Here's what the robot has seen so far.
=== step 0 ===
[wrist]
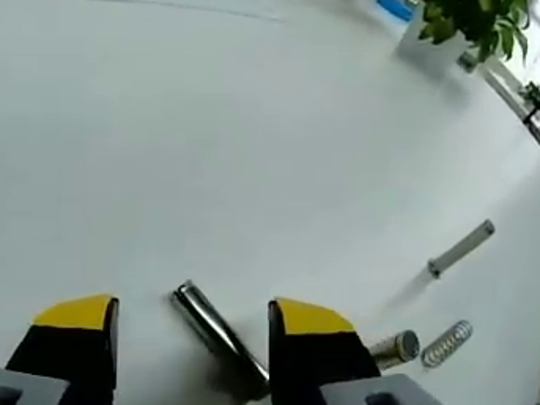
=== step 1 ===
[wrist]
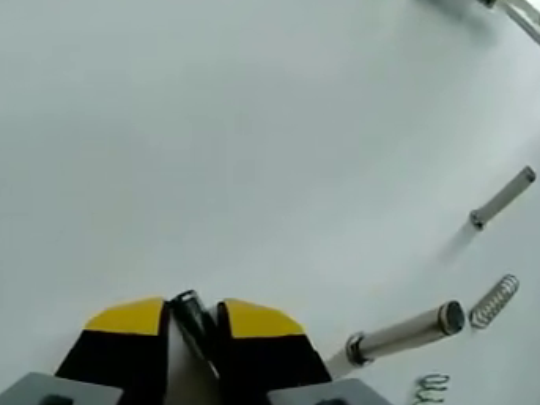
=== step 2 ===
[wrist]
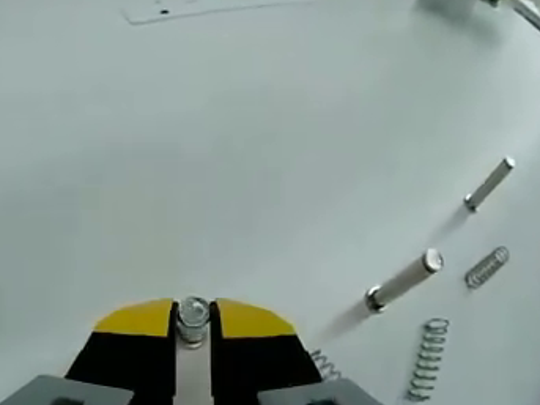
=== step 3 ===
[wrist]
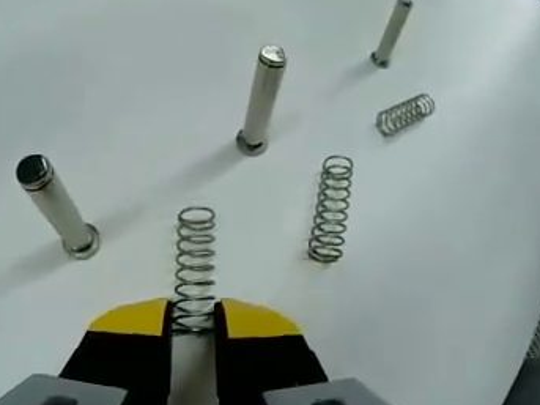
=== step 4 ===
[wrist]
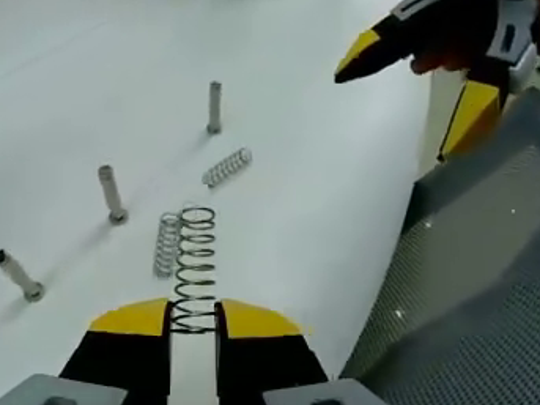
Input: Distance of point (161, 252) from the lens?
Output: 24.7cm.
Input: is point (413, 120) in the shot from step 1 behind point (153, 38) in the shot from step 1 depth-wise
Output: Yes.
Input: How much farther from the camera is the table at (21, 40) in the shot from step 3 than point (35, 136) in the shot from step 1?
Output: 3.5cm.
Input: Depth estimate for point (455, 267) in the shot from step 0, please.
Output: 25.4cm.
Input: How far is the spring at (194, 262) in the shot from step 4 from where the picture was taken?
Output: 24.9cm.
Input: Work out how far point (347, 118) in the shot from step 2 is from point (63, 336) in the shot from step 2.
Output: 26.9cm.
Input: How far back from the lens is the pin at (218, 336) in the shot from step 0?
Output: 12.8cm.
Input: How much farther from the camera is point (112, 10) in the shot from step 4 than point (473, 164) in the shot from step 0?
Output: 11.7cm.
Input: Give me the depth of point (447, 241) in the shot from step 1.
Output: 19.5cm.
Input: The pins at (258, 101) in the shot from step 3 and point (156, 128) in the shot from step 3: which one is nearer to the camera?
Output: The pins at (258, 101) in the shot from step 3.
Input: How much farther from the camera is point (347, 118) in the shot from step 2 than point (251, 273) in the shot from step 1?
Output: 14.0cm.
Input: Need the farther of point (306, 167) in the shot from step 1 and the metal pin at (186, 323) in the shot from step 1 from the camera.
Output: Point (306, 167) in the shot from step 1.
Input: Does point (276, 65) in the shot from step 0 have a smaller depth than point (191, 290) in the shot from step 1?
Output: No.
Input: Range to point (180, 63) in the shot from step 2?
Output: 28.2cm.
